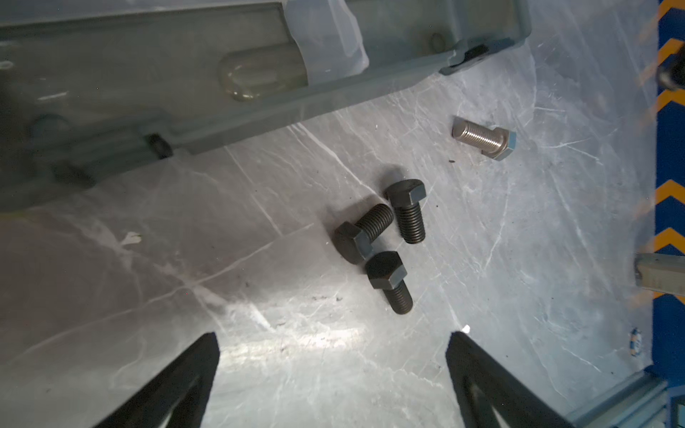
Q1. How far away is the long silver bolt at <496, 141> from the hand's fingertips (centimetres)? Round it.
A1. About 20 cm

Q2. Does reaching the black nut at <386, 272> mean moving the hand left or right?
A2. Right

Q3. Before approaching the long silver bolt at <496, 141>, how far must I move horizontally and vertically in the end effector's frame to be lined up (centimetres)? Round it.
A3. Right by 14 cm and up by 5 cm

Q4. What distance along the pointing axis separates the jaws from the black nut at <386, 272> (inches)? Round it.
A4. About 2 in

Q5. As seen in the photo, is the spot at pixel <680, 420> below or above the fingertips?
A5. Below

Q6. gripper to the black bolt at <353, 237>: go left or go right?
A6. Right

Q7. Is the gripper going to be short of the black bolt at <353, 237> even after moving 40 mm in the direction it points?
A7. Yes

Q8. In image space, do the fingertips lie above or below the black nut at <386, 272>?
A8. Below

